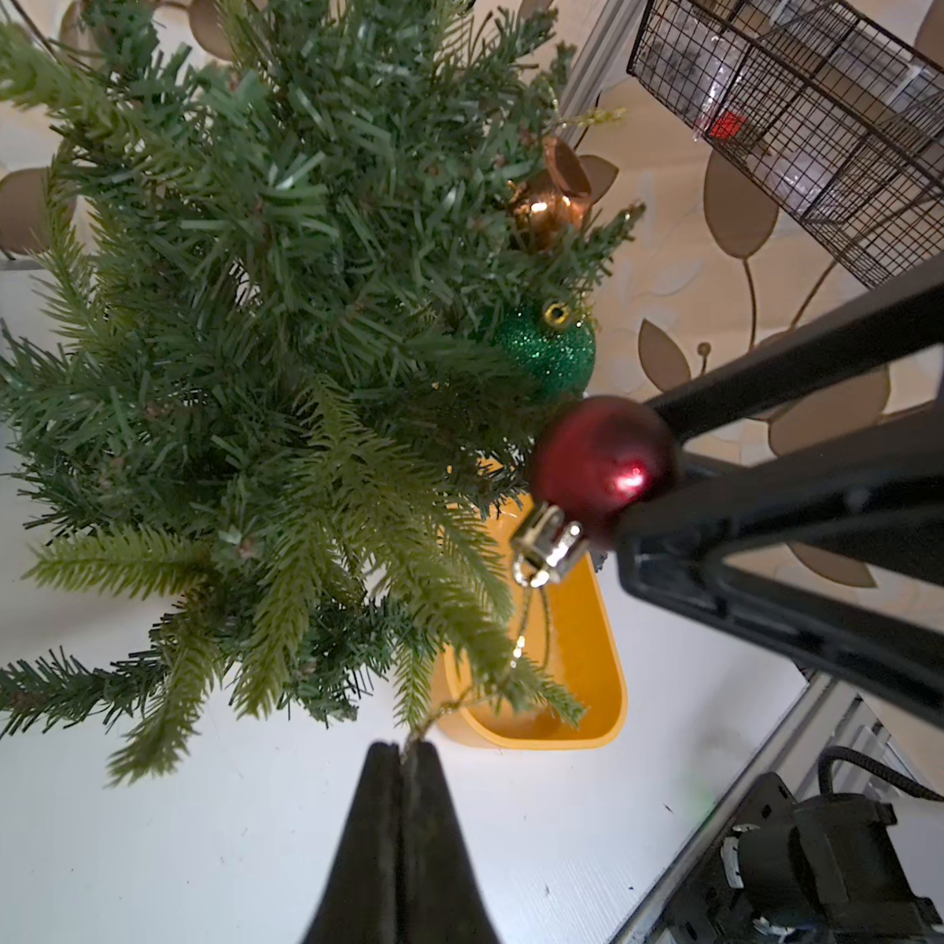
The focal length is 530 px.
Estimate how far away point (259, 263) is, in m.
0.139
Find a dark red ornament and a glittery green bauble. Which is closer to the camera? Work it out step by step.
Dark red ornament: at (606, 450), depth ≈ 9.7 cm
Glittery green bauble: at (554, 355), depth ≈ 19.5 cm
Depths: 9.7 < 19.5
Answer: dark red ornament
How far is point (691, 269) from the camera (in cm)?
67.5
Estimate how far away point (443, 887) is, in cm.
6.3
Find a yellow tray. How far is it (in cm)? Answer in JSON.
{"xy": [586, 660], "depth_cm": 46.3}
